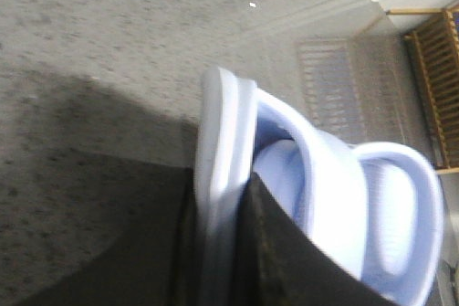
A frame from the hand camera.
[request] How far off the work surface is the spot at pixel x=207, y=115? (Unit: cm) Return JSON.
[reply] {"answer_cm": 8.2}
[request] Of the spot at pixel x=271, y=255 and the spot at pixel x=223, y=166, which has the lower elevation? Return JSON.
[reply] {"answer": "spot at pixel x=223, y=166"}
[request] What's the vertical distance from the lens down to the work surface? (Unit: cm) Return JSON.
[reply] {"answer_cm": 14.4}
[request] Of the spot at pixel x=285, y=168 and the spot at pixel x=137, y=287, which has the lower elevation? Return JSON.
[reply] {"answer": "spot at pixel x=285, y=168"}
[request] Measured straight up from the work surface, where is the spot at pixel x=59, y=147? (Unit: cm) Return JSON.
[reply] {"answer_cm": 0.0}
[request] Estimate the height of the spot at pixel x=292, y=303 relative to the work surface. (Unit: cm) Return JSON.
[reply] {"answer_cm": 11.6}
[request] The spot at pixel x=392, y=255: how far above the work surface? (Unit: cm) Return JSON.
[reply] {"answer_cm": 9.0}
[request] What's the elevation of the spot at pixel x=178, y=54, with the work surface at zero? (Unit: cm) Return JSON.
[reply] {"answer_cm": 0.0}
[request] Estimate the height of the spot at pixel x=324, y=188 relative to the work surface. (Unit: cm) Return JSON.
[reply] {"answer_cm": 9.3}
